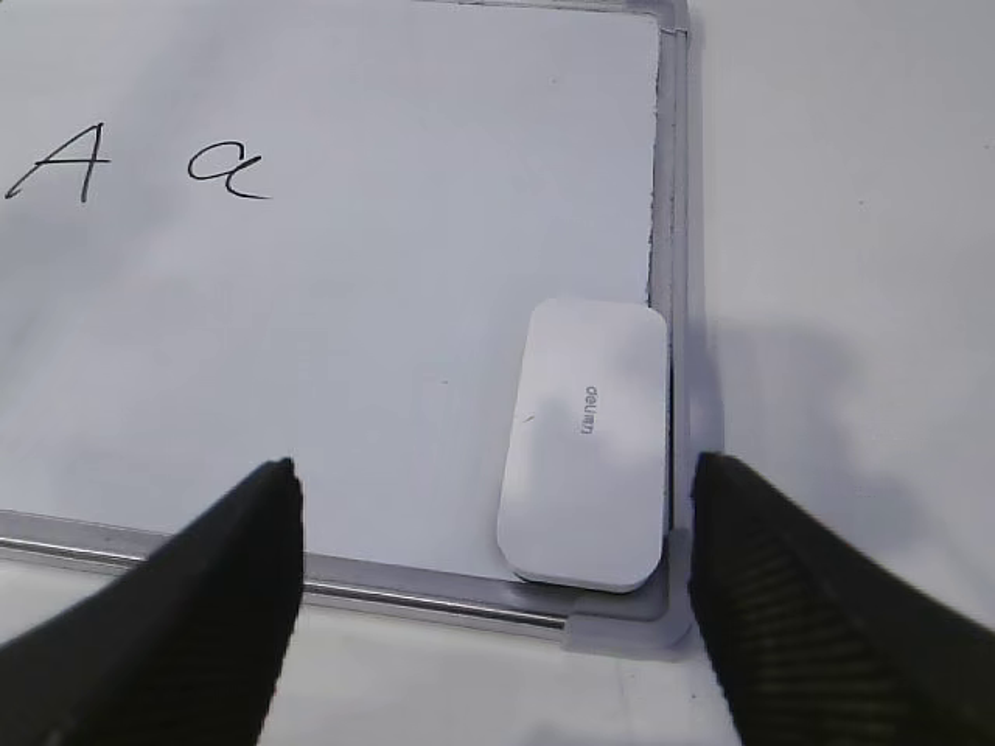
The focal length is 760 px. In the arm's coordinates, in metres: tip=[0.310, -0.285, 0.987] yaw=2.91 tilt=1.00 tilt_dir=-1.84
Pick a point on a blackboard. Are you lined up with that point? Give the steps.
Blackboard: pixel (387, 313)
Where the gripper would land if it went straight down: (455, 700)
Error right in the image ≈ -0.036 m
Error up in the image ≈ 0.180 m
Image right, in the arm's axes = (cos(yaw), sin(yaw)) = (cos(2.91), sin(2.91)) = (-0.973, 0.230)
Image up, in the arm's axes = (-sin(yaw), cos(yaw)) = (-0.230, -0.973)
Move = error right × image right + error up × image up = -0.036 × (-0.973, 0.230) + 0.180 × (-0.230, -0.973) = (-0.006, -0.183) m
New position = tip + move = (0.310, -0.285) + (-0.006, -0.183) = (0.304, -0.468) m
Distance to move = √((-0.006)² + (-0.183)²) = 0.183 m
Lined up (within 0.02 m)? 0.183 ≥ 0.02, so no
